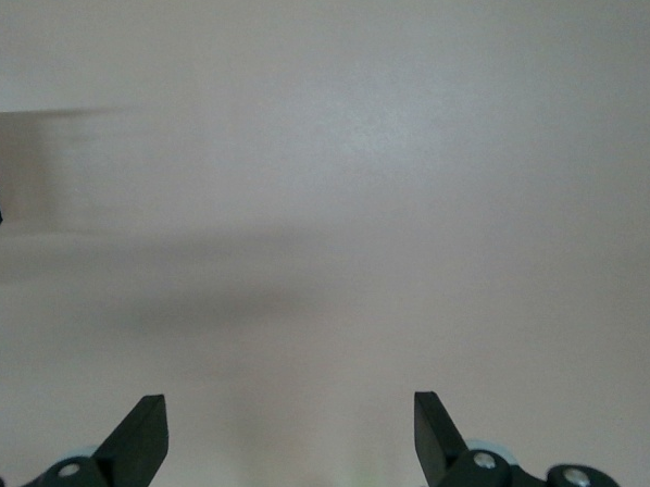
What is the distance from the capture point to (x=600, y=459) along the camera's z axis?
685mm

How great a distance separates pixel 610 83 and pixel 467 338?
41.7 cm

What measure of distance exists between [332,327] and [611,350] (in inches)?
17.28

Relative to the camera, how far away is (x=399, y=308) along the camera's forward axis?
639mm

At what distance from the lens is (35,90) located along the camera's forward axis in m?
0.579

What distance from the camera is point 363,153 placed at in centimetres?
60.2

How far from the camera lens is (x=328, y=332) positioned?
0.643 meters

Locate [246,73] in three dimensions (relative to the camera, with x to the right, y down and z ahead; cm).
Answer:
(-10.9, -23.6, 58.2)

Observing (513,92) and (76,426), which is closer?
(513,92)

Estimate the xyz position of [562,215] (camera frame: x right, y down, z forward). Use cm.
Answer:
(35.0, -4.1, 62.0)

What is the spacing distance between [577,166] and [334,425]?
1.760 feet

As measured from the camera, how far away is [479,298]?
639 mm

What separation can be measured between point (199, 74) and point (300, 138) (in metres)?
0.165

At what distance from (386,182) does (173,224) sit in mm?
316

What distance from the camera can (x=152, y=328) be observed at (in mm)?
636

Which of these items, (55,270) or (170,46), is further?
(55,270)

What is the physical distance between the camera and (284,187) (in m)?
0.607

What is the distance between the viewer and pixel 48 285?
62.2 centimetres

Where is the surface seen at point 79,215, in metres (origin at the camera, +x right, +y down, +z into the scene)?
(-0.359, -0.041, 0.607)

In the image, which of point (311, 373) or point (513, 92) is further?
point (311, 373)

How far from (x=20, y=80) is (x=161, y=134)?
0.206m
